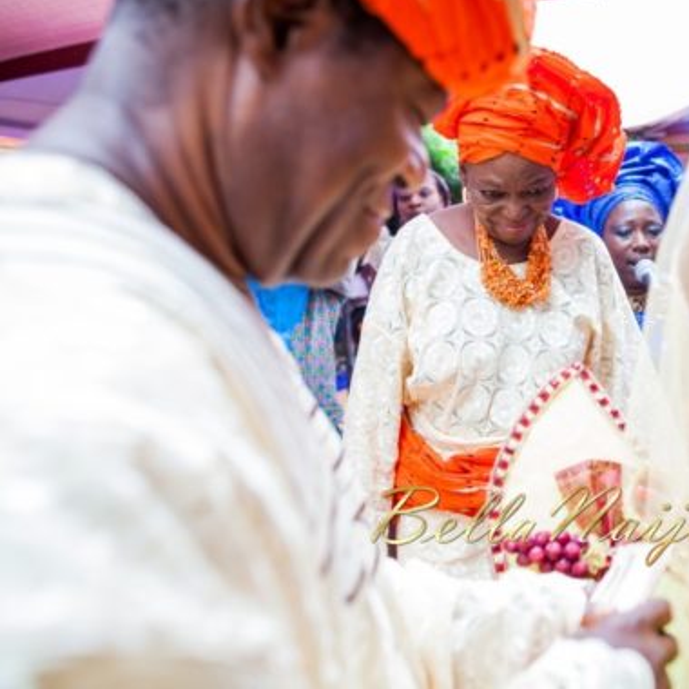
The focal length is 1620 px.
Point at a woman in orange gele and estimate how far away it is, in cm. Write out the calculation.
Location: (490, 301)
Endpoints: (399, 555), (577, 69)
Apparent size = sqrt((577 - 399)**2 + (555 - 69)**2) = 518 px
Real size ~ 92.8 cm
Depth = focal length * real size / apparent size = 1620 * 92.8 / 518 = 290.2 cm
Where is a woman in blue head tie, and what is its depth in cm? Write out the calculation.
Location: (633, 213)
Endpoints: (639, 323), (648, 142)
Apparent size = sqrt((648 - 639)**2 + (323 - 142)**2) = 181 px
Real size ~ 42.1 cm
Depth = focal length * real size / apparent size = 1620 * 42.1 / 181 = 376.8 cm
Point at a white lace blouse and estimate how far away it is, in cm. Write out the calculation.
Location: (472, 356)
Endpoints: (349, 465), (602, 247)
Apparent size = sqrt((602 - 349)**2 + (465 - 247)**2) = 334 px
Real size ~ 59.8 cm
Depth = focal length * real size / apparent size = 1620 * 59.8 / 334 = 290.0 cm
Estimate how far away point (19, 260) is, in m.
1.471
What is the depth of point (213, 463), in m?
1.451
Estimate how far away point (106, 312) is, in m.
1.459
